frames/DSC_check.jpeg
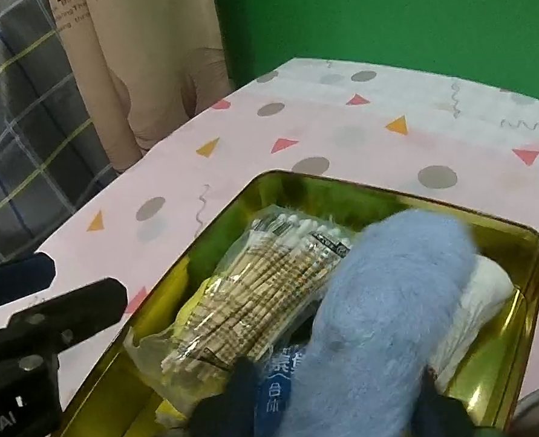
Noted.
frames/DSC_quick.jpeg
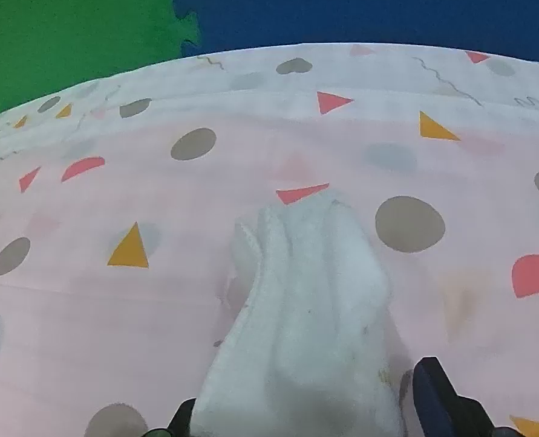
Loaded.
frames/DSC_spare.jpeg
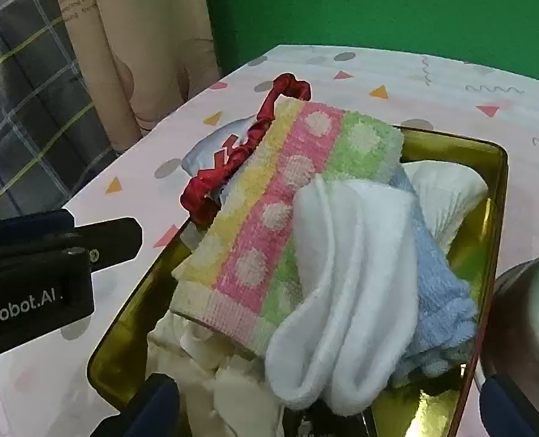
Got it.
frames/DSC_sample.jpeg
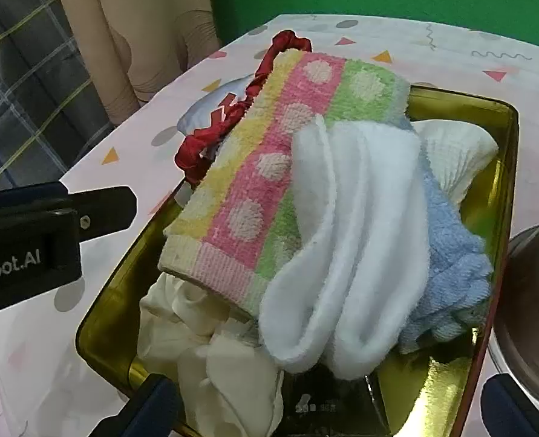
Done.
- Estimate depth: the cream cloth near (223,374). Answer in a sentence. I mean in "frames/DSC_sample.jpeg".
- The camera sees the cream cloth near (223,374) at a depth of 13.8 centimetres.
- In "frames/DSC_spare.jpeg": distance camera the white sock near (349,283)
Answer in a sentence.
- Seen from the camera, the white sock near (349,283) lies at a depth of 11.3 centimetres.
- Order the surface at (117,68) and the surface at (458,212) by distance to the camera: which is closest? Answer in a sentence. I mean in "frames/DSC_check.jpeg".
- Of the two, the surface at (117,68) and the surface at (458,212), the one nearest the camera is the surface at (458,212).
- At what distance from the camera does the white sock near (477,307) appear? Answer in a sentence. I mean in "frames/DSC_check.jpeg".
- In camera coordinates, the white sock near (477,307) has a depth of 14.3 centimetres.
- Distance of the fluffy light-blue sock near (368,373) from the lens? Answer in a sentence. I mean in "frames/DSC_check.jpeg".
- The fluffy light-blue sock near (368,373) sits 9.6 centimetres from the camera.
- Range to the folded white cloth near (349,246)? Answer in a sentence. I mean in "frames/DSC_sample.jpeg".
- From where the picture was taken, the folded white cloth near (349,246) is about 10.1 centimetres away.
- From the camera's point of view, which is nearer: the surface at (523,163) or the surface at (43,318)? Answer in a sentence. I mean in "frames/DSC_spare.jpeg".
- Depth-wise, of the surface at (523,163) and the surface at (43,318), the nearer is the surface at (43,318).
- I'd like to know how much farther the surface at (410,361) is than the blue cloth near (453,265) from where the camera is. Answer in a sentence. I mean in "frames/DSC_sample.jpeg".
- Subtracting the depth of the blue cloth near (453,265) from that of the surface at (410,361) gives 2.9 centimetres.
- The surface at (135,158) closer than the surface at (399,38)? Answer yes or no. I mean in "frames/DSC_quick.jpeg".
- yes
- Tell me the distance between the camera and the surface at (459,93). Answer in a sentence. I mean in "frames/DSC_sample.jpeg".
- The estimated depth of the surface at (459,93) from the camera is 21.0 centimetres.
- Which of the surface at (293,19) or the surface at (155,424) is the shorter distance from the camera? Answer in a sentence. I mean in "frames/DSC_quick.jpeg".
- The surface at (293,19) and the surface at (155,424) differ in depth, and the closer of them is the surface at (155,424).
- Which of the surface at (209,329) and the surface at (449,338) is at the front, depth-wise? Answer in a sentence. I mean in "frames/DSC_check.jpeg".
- Between the surface at (209,329) and the surface at (449,338), the one closer to the camera is the surface at (449,338).
